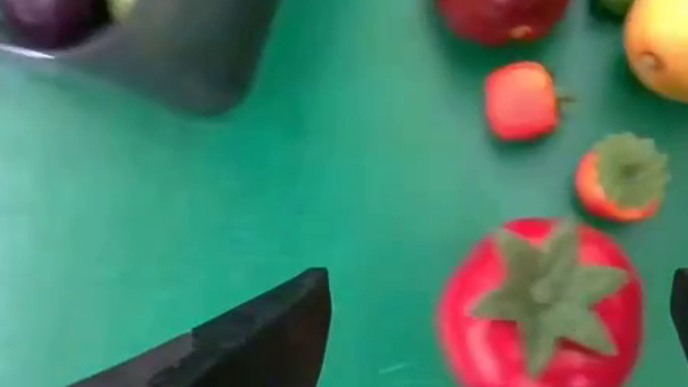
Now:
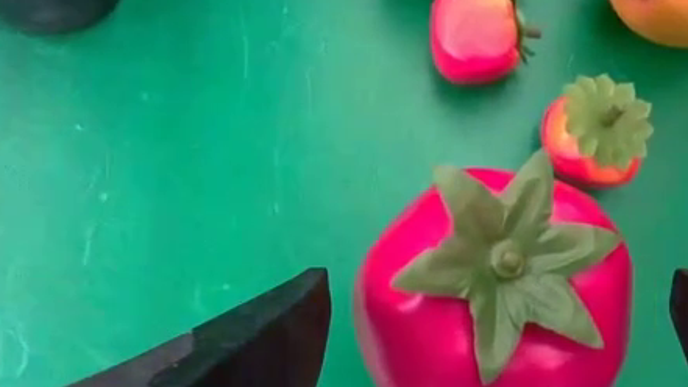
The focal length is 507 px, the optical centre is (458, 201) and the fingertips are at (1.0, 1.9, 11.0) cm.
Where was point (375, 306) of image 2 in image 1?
[452, 325]
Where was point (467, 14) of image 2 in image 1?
[513, 92]
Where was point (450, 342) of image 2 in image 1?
[506, 350]
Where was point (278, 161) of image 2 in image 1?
[368, 199]
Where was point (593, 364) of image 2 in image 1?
[610, 366]
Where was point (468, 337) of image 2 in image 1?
[519, 347]
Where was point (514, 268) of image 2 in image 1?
[550, 298]
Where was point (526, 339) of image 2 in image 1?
[560, 348]
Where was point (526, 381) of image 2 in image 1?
[562, 378]
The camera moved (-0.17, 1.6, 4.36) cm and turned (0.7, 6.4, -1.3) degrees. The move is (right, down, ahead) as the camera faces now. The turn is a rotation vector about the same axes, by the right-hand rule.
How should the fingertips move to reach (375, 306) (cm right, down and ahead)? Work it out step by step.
In image 1: (452, 325)
Lens distortion: small
Without the rotation = (452, 325) rotated by (-0.7, -6.4, 1.3) degrees = (392, 332)
Disparity in y = 332 - 306 = 26 px
Pixels from centre = 332 - 201 = 131 px
Depth = (focal length · move down - pixels from centre · move ahead) / disparity = (507 · 1.6 - 131 · 4.36) / 26 = (811.2 - 571.16) / 26 = 240.04 / 26 = 9.2 cm
Right of the camera = (x - centre x) · depth / focal length = (375 - 458) · 9.2 / 507 = -1.5 cm
Down from the camera = (y - centre y) · depth / focal length = (306 - 201) · 9.2 / 507 = 1.9 cm
Offset = (right, down, depth) - fingertips = (-1.5, 1.9, 9.2) - (1.0, 1.9, 11.0) = (-2.5, 0.0, -1.8) cm
Between the fingers? maybe
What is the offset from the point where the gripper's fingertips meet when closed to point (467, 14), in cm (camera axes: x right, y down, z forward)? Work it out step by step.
In image 1: (513, 92)
Lens distortion: small
Without the rotation = (513, 92) rotated by (-0.7, -6.4, 1.3) degrees = (458, 100)
Disparity in y = 100 - 14 = 86 px
Pixels from centre = 100 - 201 = -101 px
Depth = (focal length · move down - pixels from centre · move ahead) / disparity = (507 · 1.6 - (-101) · 4.36) / 86 = (811.2 - (-440.36)) / 86 = 1251.56 / 86 = 14.6 cm
Right of the camera = (x - centre x) · depth / focal length = (467 - 458) · 14.6 / 507 = 0.3 cm
Down from the camera = (y - centre y) · depth / focal length = (14 - 201) · 14.6 / 507 = -5.4 cm
Offset = (right, down, depth) - fingertips = (0.3, -5.4, 14.6) - (1.0, 1.9, 11.0) = (-0.7, -7.3, 3.6) cm
Between the fingers? no
